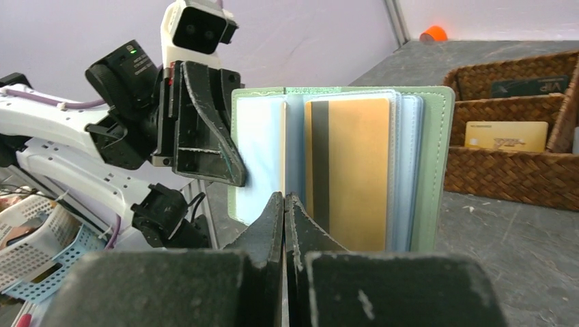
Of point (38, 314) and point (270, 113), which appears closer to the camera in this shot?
point (270, 113)

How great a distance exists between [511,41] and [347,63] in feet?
1.298

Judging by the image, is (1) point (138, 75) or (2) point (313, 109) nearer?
(2) point (313, 109)

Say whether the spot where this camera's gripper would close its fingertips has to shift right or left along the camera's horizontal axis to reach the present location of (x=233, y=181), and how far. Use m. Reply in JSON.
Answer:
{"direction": "left", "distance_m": 0.039}

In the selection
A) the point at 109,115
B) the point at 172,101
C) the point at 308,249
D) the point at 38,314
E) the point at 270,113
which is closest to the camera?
the point at 308,249

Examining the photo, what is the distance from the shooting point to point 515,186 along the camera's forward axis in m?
0.320

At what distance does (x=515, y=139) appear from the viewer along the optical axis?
36.5 cm

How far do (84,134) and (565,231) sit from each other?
0.540 m

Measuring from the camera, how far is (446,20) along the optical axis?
2.377 ft

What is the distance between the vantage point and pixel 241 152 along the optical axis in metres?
0.224

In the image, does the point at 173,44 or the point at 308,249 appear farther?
the point at 173,44

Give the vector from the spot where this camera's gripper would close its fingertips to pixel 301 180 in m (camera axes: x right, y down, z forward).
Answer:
(0.010, -0.007, 0.028)

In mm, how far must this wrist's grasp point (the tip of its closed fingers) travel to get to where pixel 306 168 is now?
34

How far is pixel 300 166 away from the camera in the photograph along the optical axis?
0.177 metres

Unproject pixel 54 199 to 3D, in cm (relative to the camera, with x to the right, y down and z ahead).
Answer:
(-56.8, 8.5, 71.2)

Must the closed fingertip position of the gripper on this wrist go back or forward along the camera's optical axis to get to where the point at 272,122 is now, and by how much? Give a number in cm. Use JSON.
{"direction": "forward", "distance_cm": 4.8}

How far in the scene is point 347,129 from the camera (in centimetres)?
15.8

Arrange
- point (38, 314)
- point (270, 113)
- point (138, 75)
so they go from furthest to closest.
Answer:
point (38, 314)
point (138, 75)
point (270, 113)

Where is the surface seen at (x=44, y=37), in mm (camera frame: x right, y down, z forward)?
(-495, -258, 595)

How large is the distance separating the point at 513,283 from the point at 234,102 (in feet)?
1.009

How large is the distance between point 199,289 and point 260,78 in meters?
0.800

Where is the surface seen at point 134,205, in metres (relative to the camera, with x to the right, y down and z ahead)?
(-0.246, 0.066, 0.472)

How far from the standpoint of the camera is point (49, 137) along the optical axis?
1.302ft

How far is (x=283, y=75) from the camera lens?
2.657 feet

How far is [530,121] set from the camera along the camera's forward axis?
0.354 m

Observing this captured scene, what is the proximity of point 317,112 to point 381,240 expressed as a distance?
0.078m

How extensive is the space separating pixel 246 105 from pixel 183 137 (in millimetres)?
75
